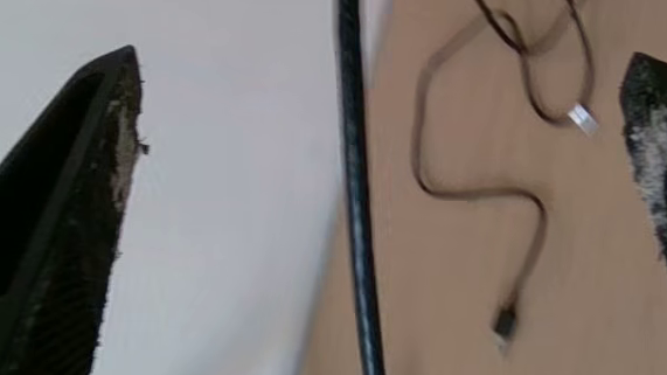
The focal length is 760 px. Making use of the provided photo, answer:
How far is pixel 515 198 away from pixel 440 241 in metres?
0.070

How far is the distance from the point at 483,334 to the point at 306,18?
0.939 feet

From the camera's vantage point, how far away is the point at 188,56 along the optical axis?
566mm

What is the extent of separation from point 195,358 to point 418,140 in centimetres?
23.9

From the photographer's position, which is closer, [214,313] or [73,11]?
[73,11]

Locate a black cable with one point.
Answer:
(359, 202)

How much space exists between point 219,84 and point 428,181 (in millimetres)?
176

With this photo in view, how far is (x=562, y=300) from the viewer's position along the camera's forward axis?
1.582 feet

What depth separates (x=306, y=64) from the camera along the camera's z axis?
631 mm

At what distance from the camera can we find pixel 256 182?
2.015 feet

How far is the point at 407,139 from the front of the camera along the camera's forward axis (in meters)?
0.613

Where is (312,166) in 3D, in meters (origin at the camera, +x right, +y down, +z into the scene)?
(-0.018, -0.019, 0.645)

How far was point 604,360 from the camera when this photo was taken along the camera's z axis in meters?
0.454

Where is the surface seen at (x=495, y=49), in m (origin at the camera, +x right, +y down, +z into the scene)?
(0.119, -0.103, 0.561)

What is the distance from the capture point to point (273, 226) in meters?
0.628

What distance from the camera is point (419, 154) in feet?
1.962
